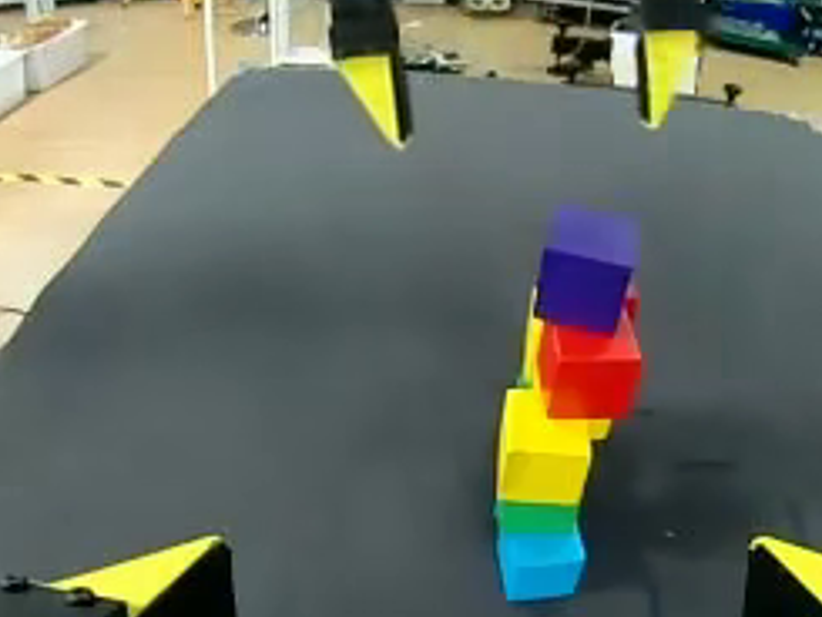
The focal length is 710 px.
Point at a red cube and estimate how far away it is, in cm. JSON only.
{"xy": [585, 373], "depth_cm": 24.0}
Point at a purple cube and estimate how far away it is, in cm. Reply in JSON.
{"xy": [595, 249], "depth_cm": 23.4}
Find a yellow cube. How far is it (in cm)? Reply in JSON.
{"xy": [541, 451], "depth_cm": 24.2}
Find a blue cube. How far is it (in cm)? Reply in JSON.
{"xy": [541, 561], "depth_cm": 27.0}
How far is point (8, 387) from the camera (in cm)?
33.7
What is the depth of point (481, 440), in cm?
35.6
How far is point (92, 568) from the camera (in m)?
0.262
